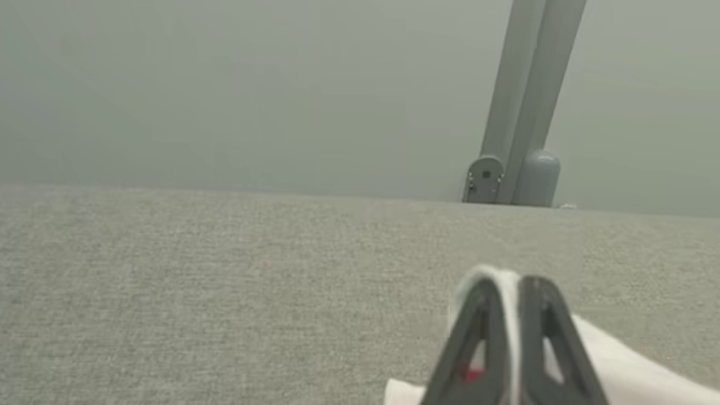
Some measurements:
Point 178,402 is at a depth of 8 inches.
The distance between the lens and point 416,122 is 25 inches.
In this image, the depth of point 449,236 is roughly 12 inches.
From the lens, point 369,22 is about 23 inches away.
